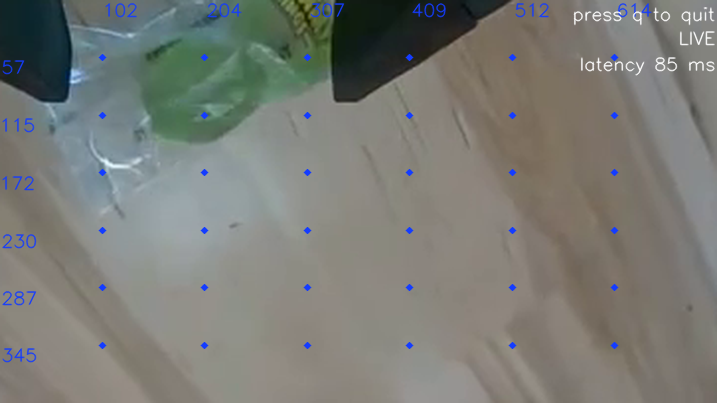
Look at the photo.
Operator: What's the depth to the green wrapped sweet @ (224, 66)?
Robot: 4.6 in
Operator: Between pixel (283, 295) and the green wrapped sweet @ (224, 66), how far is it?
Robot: 1.9 in
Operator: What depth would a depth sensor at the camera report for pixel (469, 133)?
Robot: 5.4 in
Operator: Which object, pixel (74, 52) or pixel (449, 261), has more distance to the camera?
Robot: pixel (449, 261)
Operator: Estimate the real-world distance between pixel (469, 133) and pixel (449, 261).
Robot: 1.1 in
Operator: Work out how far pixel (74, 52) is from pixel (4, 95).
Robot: 0.6 in
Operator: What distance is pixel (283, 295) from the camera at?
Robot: 5.3 in
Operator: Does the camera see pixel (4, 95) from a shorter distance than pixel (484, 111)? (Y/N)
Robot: Y
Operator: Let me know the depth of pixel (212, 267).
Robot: 5.0 in
